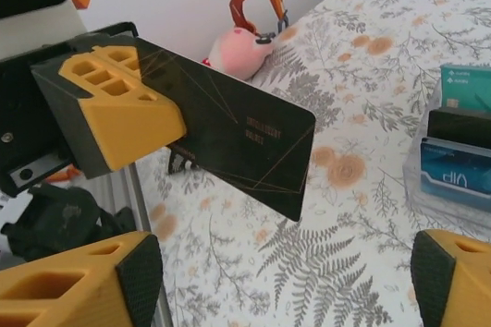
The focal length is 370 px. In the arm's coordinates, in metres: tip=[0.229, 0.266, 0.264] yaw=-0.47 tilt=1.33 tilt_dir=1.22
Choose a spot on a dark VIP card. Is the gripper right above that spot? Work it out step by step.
Dark VIP card: at (248, 136)
Spot straight below the gripper: below the image
Gap right in the image ≈ -0.016 m
Gap up in the image ≈ 0.050 m
Image right, in the arm's axes = (cos(yaw), sin(yaw)) = (cos(-0.47), sin(-0.47)) = (0.892, -0.453)
Image up, in the arm's axes = (-sin(yaw), cos(yaw)) = (0.453, 0.892)
Move = gap right · image right + gap up · image up = -0.016 · (0.892, -0.453) + 0.050 · (0.453, 0.892) = (0.008, 0.052) m
Target = tip + move = (0.229, 0.266) + (0.008, 0.052) = (0.237, 0.318) m
Length of the move = √(0.008² + 0.052²) = 0.053 m
Lined up (within 0.02 m)? 0.053 ≥ 0.02, so no
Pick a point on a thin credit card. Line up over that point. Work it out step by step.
Thin credit card: at (478, 170)
Spot straight below the gripper: below the image
Gap right in the image ≈ 0.077 m
Gap up in the image ≈ 0.148 m
Image right, in the arm's axes = (cos(yaw), sin(yaw)) = (cos(-0.47), sin(-0.47)) = (0.892, -0.453)
Image up, in the arm's axes = (-sin(yaw), cos(yaw)) = (0.453, 0.892)
Move = gap right · image right + gap up · image up = 0.077 · (0.892, -0.453) + 0.148 · (0.453, 0.892) = (0.136, 0.097) m
Target = tip + move = (0.229, 0.266) + (0.136, 0.097) = (0.365, 0.363) m
Length of the move = √(0.136² + 0.097²) = 0.167 m
Lined up already (within 0.02 m)? 0.167 ≥ 0.02, so no
